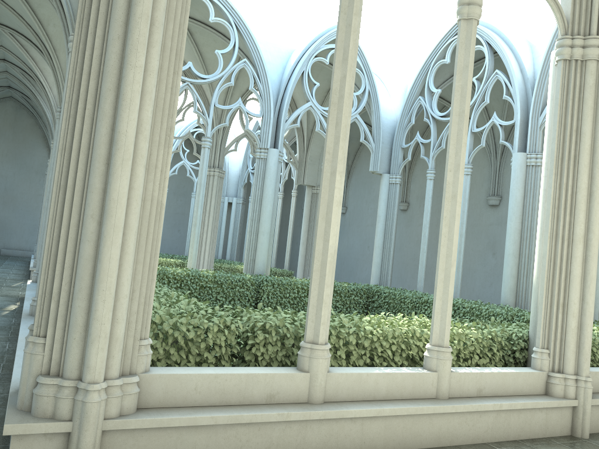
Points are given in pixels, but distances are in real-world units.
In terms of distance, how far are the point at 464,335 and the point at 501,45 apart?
863 centimetres

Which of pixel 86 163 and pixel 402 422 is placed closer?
pixel 86 163

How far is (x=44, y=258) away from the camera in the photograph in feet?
10.6

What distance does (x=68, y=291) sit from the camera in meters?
3.20

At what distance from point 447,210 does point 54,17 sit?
13.4 meters

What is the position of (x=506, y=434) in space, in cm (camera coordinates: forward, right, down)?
(473, 189, 192)

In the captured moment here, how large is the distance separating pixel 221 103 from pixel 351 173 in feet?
30.9

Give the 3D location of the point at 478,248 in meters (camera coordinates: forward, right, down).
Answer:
(17.13, 5.92, 0.78)

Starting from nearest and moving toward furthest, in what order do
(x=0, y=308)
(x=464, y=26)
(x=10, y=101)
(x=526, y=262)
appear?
(x=464, y=26) → (x=0, y=308) → (x=526, y=262) → (x=10, y=101)

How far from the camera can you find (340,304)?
42.5 feet

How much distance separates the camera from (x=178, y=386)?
3531mm

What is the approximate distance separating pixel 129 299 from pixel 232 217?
22628mm

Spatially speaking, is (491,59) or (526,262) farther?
(491,59)

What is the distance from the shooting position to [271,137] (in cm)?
1322

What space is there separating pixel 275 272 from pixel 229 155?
10013 millimetres

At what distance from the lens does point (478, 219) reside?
681 inches

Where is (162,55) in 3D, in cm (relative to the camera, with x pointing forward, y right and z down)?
(347, -91, -113)

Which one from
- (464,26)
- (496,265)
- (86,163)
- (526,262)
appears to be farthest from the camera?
(496,265)

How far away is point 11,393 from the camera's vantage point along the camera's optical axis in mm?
3451

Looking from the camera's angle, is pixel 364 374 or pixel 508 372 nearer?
pixel 364 374

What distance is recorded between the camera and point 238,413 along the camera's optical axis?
11.6 feet

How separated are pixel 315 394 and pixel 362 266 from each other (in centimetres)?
1920

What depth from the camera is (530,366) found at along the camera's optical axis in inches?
219
